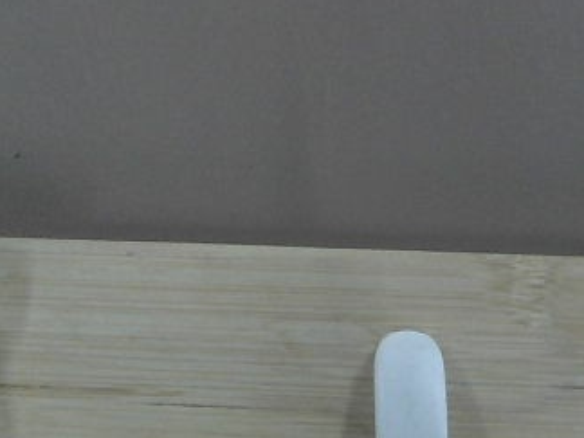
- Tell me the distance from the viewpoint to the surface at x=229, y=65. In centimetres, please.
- 25.3 cm
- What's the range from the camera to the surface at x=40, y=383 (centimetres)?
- 22.2 cm
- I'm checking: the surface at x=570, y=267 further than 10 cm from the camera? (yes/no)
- yes
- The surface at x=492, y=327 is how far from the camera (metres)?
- 0.215 m
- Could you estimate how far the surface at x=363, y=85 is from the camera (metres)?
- 0.248 m
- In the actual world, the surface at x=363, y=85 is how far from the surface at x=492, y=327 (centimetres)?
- 8.1 cm
